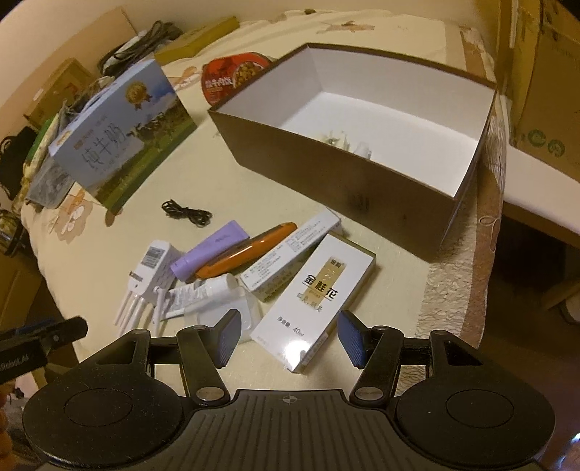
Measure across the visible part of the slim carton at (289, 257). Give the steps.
True size ≈ 12.6 cm
Endpoints: (247, 290), (339, 218)
Apparent size = √((339 - 247)² + (290 - 218)²) = 117 px
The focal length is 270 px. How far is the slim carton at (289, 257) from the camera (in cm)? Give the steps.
Distance from the camera = focal length · true size / apparent size = 270 · 12.6 / 117 = 29.1 cm
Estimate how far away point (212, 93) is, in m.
0.525
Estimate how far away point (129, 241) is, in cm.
43.5
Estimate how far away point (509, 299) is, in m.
0.625
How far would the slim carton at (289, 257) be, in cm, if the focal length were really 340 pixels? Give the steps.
Distance from the camera = focal length · true size / apparent size = 340 · 12.6 / 117 = 36.6 cm
